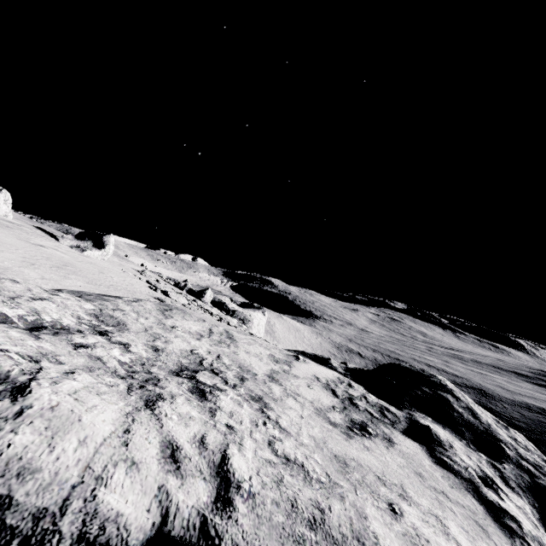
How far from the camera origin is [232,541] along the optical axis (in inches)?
127

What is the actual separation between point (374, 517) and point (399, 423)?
521cm

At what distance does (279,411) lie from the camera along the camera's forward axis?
6.68 metres

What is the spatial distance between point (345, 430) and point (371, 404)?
2.70 m

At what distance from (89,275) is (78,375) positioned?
12264 mm

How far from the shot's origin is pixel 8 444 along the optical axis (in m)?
2.66

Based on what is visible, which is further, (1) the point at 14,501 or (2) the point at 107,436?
(2) the point at 107,436

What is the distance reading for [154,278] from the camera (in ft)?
103

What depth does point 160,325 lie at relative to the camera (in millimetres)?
9281

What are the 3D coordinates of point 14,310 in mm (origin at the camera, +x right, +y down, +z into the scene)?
(-4956, 713, 5242)

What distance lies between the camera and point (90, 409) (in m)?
3.36

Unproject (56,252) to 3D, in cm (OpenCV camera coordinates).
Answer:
(-1227, -114, 1549)

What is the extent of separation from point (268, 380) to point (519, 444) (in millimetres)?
11116

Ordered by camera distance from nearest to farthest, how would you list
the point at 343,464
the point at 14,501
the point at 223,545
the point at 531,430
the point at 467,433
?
the point at 14,501 → the point at 223,545 → the point at 343,464 → the point at 467,433 → the point at 531,430

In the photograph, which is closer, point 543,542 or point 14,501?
point 14,501

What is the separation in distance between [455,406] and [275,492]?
1053 centimetres

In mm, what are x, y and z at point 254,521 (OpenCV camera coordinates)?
(-238, 3220, 3535)

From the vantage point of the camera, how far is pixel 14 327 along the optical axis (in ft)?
15.6

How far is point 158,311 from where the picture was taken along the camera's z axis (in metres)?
10.8

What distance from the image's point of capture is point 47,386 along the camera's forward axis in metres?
3.32

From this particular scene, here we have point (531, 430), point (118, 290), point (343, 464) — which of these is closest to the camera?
point (343, 464)

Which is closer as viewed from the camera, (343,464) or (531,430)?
(343,464)

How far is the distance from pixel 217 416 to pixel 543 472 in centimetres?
1160
